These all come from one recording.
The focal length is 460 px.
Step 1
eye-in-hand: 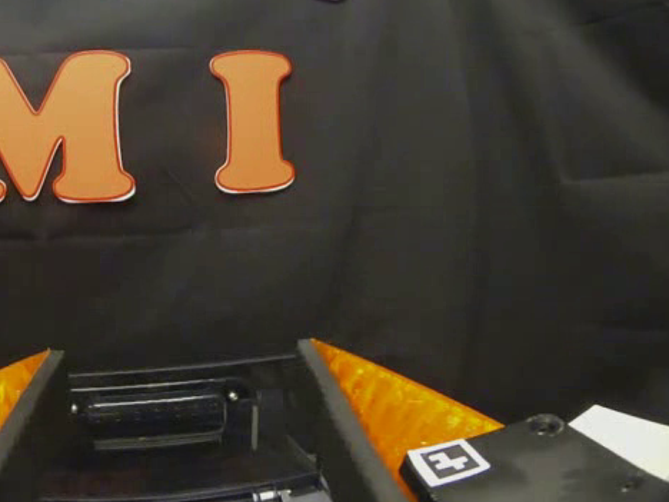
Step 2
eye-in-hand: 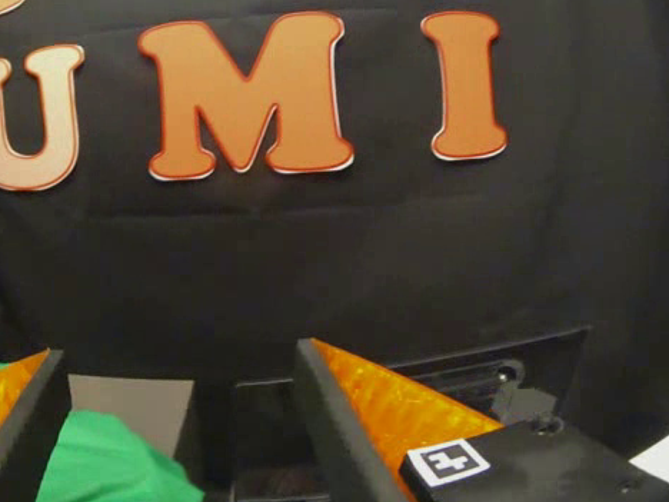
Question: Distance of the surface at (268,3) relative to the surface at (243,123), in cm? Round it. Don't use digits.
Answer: twenty-seven centimetres

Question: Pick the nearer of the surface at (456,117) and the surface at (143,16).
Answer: the surface at (143,16)

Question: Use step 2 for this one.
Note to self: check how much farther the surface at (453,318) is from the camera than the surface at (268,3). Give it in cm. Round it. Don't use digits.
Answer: twenty-six centimetres

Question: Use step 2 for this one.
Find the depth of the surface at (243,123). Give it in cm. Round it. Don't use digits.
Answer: eighty centimetres

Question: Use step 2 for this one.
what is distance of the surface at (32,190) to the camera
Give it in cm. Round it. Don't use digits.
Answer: seventy-seven centimetres

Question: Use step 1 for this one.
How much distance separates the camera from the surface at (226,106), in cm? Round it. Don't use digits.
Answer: eighty-seven centimetres

